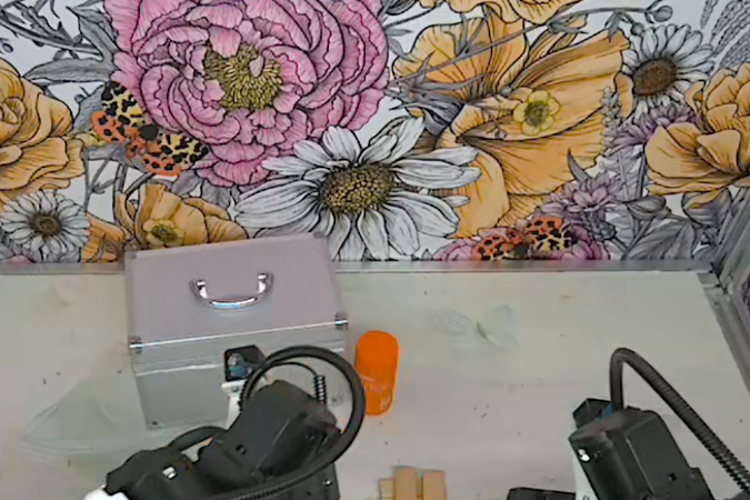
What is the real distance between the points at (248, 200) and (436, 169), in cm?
26.3
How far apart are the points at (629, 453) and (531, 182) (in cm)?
66.1
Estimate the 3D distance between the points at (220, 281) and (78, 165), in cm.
30.1
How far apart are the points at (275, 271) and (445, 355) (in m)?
0.28
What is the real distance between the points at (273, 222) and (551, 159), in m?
0.39
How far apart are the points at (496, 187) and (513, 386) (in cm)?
27.8
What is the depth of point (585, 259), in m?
1.28
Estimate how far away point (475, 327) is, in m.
1.18
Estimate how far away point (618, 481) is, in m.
0.60
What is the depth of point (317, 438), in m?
0.61
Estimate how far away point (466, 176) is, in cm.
115.4
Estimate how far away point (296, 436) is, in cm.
59.9
